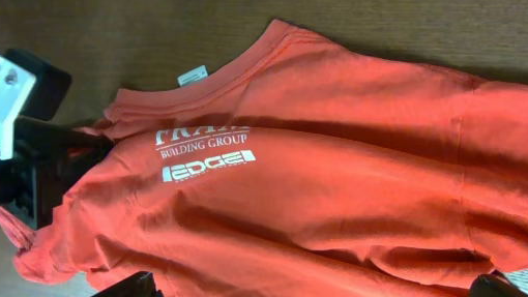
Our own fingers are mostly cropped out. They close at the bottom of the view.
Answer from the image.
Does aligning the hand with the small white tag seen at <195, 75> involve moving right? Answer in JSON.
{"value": false}
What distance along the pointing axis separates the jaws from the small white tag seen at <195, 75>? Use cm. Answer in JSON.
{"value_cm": 25.8}
